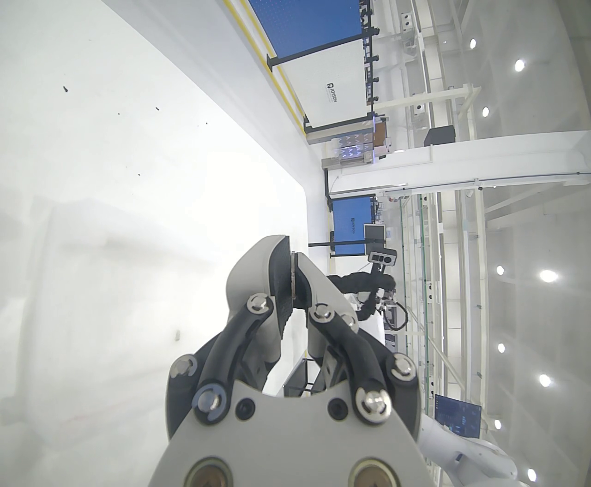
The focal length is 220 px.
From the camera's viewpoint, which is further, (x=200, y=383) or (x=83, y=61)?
(x=83, y=61)

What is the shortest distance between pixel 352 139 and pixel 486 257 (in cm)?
356.1

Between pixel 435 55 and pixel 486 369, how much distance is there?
267.29 inches

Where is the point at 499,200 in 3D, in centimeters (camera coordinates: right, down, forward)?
(405.8, -102.8, 407.4)

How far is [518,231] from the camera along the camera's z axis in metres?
3.732

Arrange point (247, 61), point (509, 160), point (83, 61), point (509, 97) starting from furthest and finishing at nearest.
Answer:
point (509, 97)
point (509, 160)
point (247, 61)
point (83, 61)

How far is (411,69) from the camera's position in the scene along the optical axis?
4.320 metres

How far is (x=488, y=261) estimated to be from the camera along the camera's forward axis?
14.342 feet

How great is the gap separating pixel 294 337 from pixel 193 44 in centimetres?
186.5

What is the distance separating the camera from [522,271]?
3.656 metres

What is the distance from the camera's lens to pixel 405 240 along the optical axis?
523.7cm

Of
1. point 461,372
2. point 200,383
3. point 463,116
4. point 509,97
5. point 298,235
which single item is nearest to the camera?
point 200,383

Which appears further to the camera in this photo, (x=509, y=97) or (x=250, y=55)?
(x=509, y=97)

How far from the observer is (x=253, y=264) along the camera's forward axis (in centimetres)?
10.9

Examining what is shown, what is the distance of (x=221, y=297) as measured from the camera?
343 millimetres

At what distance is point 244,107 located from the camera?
1.894 m

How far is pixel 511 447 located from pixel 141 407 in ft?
21.011

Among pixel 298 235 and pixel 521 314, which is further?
pixel 521 314

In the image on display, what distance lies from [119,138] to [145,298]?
0.534 feet

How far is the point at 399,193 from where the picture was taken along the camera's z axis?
3.981 metres

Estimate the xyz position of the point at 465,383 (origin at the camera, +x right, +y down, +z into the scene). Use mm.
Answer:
(3641, 2741, 4361)

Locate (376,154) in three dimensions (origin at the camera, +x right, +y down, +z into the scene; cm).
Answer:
(153.8, -178.6, 394.1)

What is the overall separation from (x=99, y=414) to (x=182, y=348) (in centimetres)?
9.8
